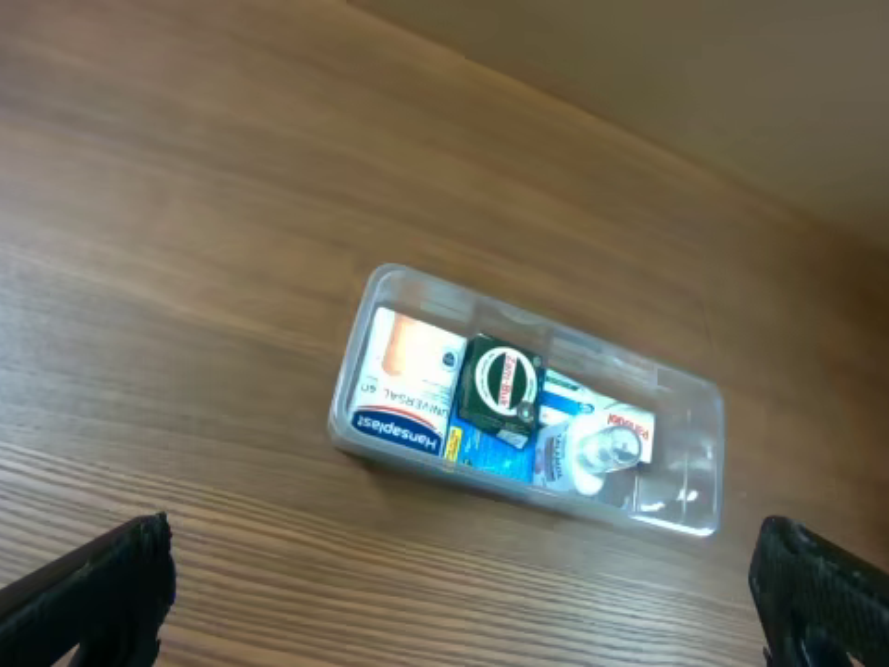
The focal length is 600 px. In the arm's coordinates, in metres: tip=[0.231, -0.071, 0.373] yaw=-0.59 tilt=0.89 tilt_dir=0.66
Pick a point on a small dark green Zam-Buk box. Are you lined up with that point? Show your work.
Small dark green Zam-Buk box: pixel (499, 386)
Spot straight below the gripper: (264, 559)
Error right in the image ≈ 0.158 m
Error up in the image ≈ 0.132 m
Image right, in the arm's axes = (cos(yaw), sin(yaw)) = (cos(-0.59), sin(-0.59)) = (0.831, -0.556)
Image up, in the arm's axes = (-sin(yaw), cos(yaw)) = (0.556, 0.831)
Move = error right × image right + error up × image up = 0.158 × (0.831, -0.556) + 0.132 × (0.556, 0.831) = (0.205, 0.022) m
Target = tip + move = (0.231, -0.071) + (0.205, 0.022) = (0.436, -0.049) m
Distance to move = √(0.205² + 0.022²) = 0.206 m
Lined up (within 0.02 m)? 0.206 ≥ 0.02, so no
